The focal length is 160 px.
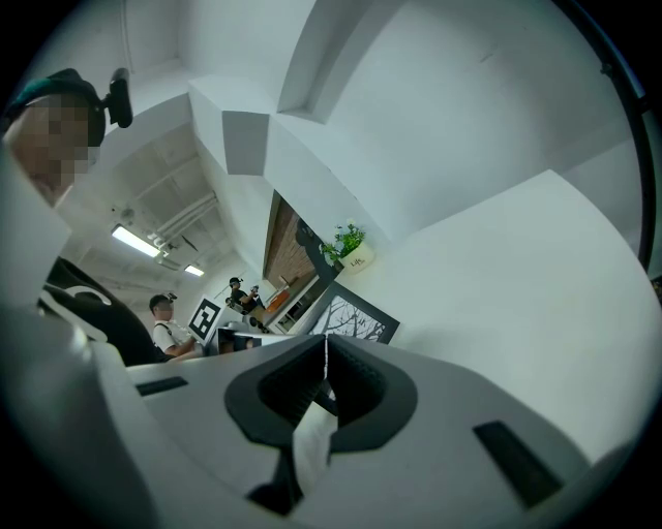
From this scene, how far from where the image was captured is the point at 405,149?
444 millimetres

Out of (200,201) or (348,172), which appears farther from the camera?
(200,201)

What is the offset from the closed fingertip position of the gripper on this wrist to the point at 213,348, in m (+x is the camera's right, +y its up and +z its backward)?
(-0.143, -0.060, -0.052)

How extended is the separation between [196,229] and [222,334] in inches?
146.86

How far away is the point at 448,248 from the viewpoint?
27.9 centimetres

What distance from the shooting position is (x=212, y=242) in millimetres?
3514

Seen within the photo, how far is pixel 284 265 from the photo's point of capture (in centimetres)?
246.5

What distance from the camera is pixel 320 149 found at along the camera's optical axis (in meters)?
0.521

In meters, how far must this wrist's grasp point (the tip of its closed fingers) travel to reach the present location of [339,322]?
0.105

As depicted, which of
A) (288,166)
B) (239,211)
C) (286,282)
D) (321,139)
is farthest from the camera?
(286,282)

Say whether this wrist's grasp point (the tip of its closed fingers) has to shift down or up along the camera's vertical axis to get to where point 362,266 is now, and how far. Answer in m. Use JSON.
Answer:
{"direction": "up", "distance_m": 0.036}

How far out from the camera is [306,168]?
1.908ft

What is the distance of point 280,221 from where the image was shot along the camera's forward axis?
4.970 ft

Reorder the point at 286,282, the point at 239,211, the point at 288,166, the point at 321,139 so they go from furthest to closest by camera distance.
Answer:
the point at 286,282 > the point at 239,211 > the point at 288,166 > the point at 321,139

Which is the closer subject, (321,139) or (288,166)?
(321,139)

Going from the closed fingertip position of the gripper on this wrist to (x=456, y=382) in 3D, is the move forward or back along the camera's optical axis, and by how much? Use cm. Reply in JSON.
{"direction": "back", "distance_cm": 6.6}

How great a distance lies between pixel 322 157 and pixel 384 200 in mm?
284

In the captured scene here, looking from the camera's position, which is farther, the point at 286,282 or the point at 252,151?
the point at 286,282

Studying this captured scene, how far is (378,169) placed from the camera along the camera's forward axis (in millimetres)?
540

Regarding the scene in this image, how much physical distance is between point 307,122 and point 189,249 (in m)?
3.940

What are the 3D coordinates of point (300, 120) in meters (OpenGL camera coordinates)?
(-0.125, 0.597, -0.523)

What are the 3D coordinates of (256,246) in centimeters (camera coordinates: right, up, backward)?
(-119.7, 24.0, -238.8)

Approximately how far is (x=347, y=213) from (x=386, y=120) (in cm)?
37.6

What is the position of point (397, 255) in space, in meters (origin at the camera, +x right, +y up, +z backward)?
(0.201, 0.016, -0.443)

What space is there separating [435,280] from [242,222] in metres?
2.382

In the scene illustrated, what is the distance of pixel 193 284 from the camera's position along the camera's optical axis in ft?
12.180

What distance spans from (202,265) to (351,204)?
16.293 ft
